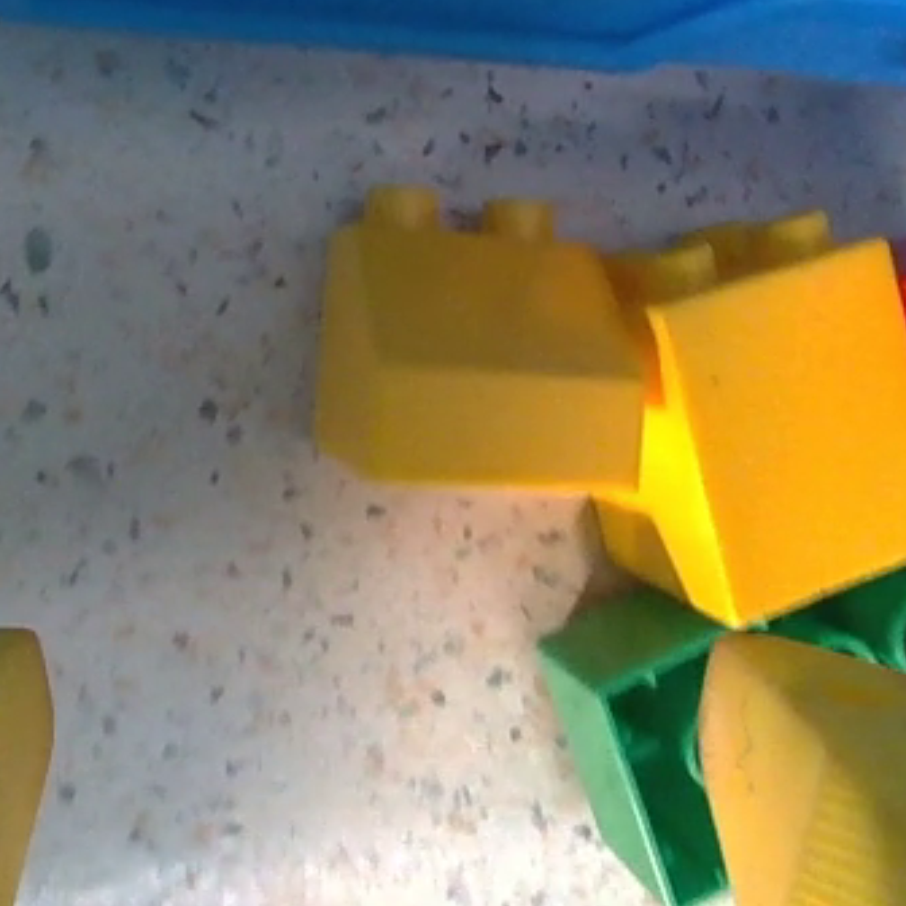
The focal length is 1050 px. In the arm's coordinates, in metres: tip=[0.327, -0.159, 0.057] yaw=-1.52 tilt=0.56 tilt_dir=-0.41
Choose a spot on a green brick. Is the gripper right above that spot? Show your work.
Green brick: pixel (643, 726)
Going straight down, the gripper lands at: (279, 572)
Gap right in the picture ≈ 0.041 m
Gap up in the picture ≈ -0.017 m
Picture right, in the arm's axes = (cos(yaw), sin(yaw)) = (cos(-1.52), sin(-1.52)) = (0.051, -0.999)
Picture up, in the arm's axes = (-sin(yaw), cos(yaw)) = (0.999, 0.051)
Move = gap right · picture right + gap up · picture up = 0.041 · (0.051, -0.999) + (-0.017) · (0.999, 0.051) = (-0.015, -0.042) m
Goal = tip + move = (0.327, -0.159) + (-0.015, -0.042) = (0.312, -0.201) m
Distance to move = √((-0.015)² + (-0.042)²) = 0.045 m
Lined up (within 0.02 m)? 0.045 ≥ 0.02, so no
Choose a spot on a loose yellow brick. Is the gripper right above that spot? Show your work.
Loose yellow brick: pixel (473, 368)
Going straight down, the gripper lands at: (279, 572)
Gap right in the picture ≈ 0.015 m
Gap up in the picture ≈ 0.028 m
Picture right, in the arm's axes = (cos(yaw), sin(yaw)) = (cos(-1.52), sin(-1.52)) = (0.051, -0.999)
Picture up, in the arm's axes = (-sin(yaw), cos(yaw)) = (0.999, 0.051)
Move = gap right · picture right + gap up · picture up = 0.015 · (0.051, -0.999) + 0.028 · (0.999, 0.051) = (0.029, -0.014) m
Goal = tip + move = (0.327, -0.159) + (0.029, -0.014) = (0.356, -0.173) m
Distance to move = √(0.029² + (-0.014)²) = 0.032 m
Lined up (within 0.02 m)? 0.032 ≥ 0.02, so no
